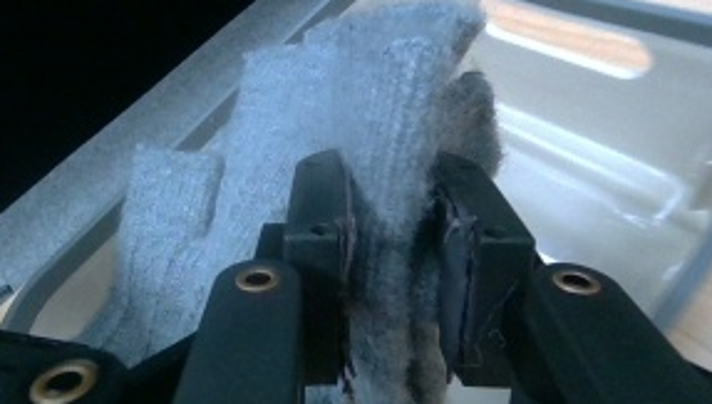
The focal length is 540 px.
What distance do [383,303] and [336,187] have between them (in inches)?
0.85

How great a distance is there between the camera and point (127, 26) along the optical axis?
134.0cm

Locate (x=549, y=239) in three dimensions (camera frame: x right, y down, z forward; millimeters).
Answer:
(89, 17, 254)

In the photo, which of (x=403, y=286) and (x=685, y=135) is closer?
(x=403, y=286)

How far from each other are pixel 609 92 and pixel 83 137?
4.711ft

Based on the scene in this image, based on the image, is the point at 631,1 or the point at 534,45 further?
the point at 534,45

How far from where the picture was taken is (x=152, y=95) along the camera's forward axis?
1503mm

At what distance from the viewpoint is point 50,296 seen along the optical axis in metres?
0.227

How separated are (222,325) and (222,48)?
1590 mm

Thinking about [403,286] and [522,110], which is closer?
[403,286]

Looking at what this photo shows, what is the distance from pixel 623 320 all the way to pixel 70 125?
151.7 cm

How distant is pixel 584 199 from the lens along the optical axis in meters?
0.258

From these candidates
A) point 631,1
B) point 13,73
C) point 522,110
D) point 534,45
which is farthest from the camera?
point 13,73

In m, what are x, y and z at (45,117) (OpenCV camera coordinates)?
(-0.774, -0.210, 1.296)

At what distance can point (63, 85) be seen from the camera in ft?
4.232

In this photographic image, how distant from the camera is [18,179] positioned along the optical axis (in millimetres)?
1318

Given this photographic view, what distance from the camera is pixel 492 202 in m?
0.085

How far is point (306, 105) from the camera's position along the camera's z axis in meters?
0.143

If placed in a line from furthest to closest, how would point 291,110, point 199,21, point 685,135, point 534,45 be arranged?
point 199,21
point 534,45
point 685,135
point 291,110

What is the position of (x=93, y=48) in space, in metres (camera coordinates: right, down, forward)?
(-0.661, -0.386, 1.301)

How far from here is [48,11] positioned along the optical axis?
118.1 cm

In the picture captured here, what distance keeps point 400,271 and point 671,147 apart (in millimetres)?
194
